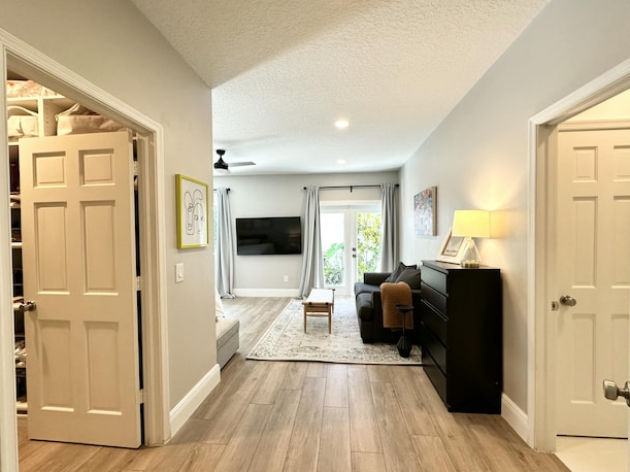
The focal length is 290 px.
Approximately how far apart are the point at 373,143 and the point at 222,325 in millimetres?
3252

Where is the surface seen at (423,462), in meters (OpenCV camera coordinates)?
(0.64, 1.34, 1.71)

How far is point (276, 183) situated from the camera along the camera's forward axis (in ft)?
21.5

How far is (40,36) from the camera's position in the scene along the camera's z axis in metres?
1.14

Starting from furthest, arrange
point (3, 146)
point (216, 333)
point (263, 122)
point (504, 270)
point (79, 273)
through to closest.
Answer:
point (263, 122) > point (216, 333) > point (504, 270) > point (79, 273) > point (3, 146)

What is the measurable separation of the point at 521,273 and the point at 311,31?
83.1 inches

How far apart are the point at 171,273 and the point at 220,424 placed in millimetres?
1131

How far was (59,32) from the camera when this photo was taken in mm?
1213

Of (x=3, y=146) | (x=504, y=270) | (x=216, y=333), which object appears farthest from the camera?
(x=216, y=333)

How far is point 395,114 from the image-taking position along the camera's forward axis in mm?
3322

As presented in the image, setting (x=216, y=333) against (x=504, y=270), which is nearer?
(x=504, y=270)

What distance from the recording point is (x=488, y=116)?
7.86 feet

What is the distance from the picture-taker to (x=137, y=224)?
1.87 m

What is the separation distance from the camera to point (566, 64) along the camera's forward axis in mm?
1571

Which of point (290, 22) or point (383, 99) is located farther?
point (383, 99)

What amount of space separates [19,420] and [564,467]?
12.0 ft

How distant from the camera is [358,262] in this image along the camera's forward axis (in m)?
6.46

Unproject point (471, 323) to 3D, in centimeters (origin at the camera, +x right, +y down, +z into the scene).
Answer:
(119, 66, 220)

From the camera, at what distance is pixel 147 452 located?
179 cm

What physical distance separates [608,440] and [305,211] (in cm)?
531

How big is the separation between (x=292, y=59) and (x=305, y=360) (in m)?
2.81

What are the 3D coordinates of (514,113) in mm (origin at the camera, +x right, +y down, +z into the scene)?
(1372, -840, 2028)

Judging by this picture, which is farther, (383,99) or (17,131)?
(383,99)
